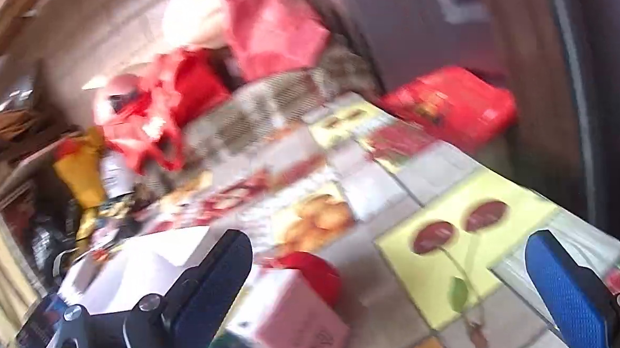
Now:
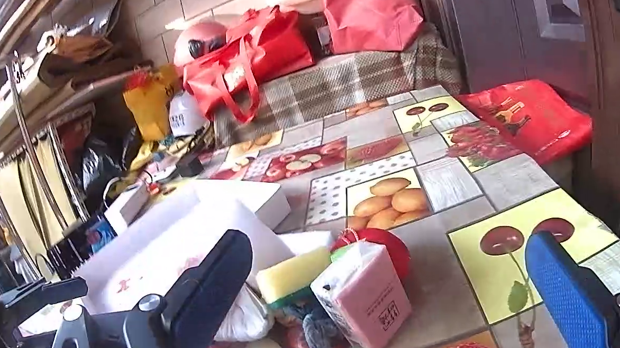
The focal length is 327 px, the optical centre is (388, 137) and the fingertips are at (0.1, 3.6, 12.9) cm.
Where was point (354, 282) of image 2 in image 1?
[271, 314]
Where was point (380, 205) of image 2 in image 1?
[305, 227]
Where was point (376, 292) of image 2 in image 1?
[299, 321]
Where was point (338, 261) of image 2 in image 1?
[253, 295]
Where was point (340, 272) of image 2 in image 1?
[256, 306]
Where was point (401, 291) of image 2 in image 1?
[330, 313]
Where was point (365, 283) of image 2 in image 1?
[284, 314]
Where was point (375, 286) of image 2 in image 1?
[296, 315]
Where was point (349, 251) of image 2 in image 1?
[263, 282]
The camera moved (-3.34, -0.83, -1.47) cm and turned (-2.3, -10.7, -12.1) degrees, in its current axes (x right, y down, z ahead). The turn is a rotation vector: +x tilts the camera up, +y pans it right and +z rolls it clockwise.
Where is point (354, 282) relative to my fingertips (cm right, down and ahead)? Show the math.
Match in image 1: (271, 314)
Lens distortion: too large to triangulate
Depth ≈ 17.8 cm
Right of the camera ≈ -2.0 cm
Down from the camera ≈ 8.5 cm
Offset = (right, down, depth) - fingertips = (-2.0, 8.5, 17.8) - (0.1, 3.6, 12.9) = (-2.1, 4.9, 4.9) cm
If I closed now, would that point be between the fingertips? no
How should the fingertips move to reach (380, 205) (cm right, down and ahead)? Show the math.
Match in image 1: (305, 227)
Lens distortion: too large to triangulate
Depth ≈ 38.3 cm
Right of the camera = (x - centre x) · depth / focal length = (380 - 388) · 38.3 / 327 = -0.9 cm
Down from the camera = (y - centre y) · depth / focal length = (205 - 137) · 38.3 / 327 = 8.0 cm
Offset = (right, down, depth) - fingertips = (-0.9, 8.0, 38.3) - (0.1, 3.6, 12.9) = (-1.0, 4.4, 25.4) cm
If I closed now, would that point be between the fingertips? no
